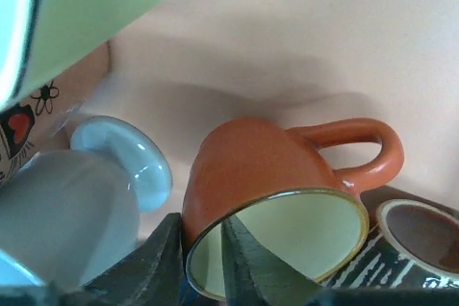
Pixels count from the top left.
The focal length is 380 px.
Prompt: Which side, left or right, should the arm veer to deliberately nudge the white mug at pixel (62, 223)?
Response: left

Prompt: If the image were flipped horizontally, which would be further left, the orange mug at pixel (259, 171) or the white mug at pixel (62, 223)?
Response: the orange mug

